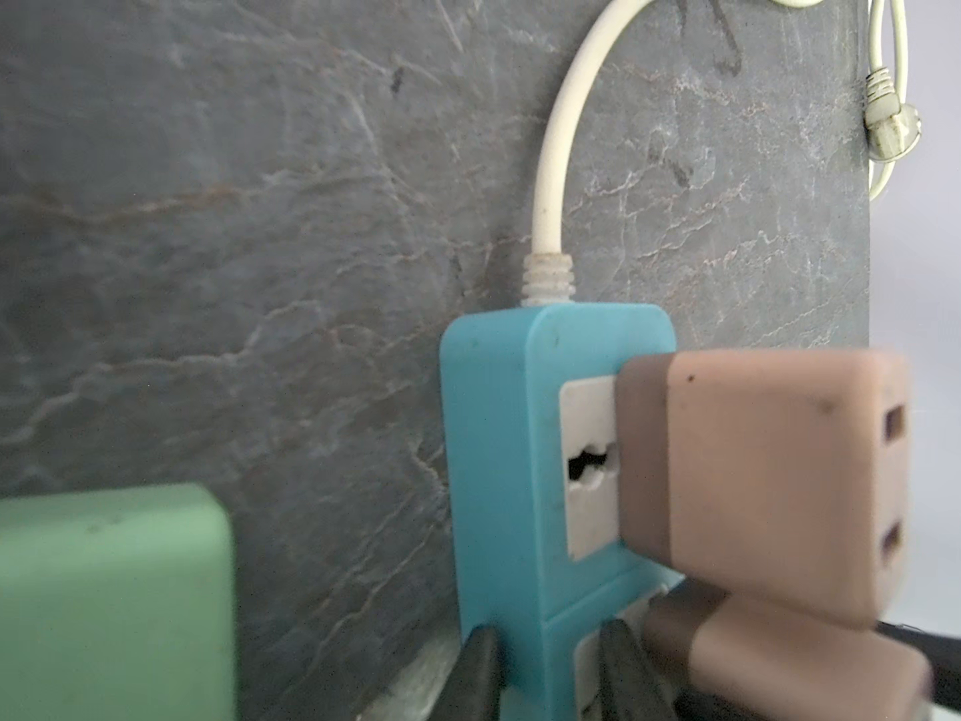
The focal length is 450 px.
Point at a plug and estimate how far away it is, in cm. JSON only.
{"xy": [765, 440], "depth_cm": 7.2}
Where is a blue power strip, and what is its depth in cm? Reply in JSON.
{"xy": [512, 354], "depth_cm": 8.3}
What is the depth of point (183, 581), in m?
0.053
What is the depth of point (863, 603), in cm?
6.5
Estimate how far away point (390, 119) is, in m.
0.093
